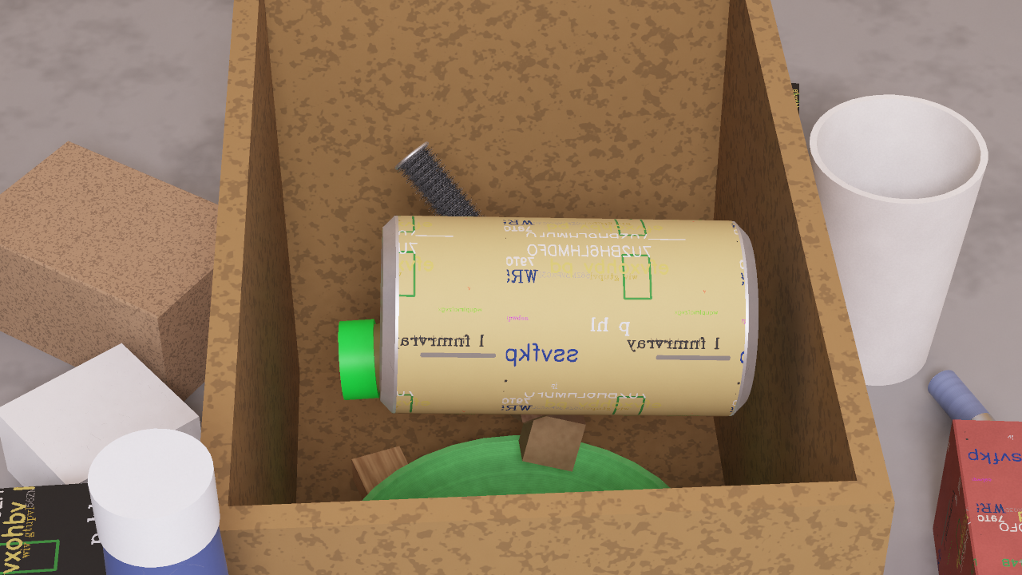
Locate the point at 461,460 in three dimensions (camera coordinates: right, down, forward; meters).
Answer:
(-0.020, 0.070, 0.892)

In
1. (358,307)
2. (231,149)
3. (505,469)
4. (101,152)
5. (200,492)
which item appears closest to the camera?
(200,492)

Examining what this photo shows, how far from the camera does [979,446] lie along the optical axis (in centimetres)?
85.9

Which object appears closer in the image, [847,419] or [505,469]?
[847,419]

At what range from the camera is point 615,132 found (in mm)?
902

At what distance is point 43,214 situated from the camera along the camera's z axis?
0.981m

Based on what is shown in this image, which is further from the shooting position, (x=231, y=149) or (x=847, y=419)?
(x=231, y=149)

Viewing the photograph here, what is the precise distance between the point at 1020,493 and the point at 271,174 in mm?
313

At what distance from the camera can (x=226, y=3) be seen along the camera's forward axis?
1.207 meters

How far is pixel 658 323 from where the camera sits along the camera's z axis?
70.7cm

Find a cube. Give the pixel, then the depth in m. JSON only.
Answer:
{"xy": [552, 441], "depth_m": 0.869}

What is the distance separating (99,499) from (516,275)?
21.8 centimetres

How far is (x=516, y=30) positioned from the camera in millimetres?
865

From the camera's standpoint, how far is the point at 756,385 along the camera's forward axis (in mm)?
828

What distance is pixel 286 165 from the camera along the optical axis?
35.60 inches

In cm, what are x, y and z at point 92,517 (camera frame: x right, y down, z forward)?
(-15.8, 8.7, 83.1)

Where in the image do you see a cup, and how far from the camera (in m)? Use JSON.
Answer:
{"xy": [896, 235], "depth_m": 0.909}

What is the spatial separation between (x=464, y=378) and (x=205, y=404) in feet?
0.301

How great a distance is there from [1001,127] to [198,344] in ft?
1.414
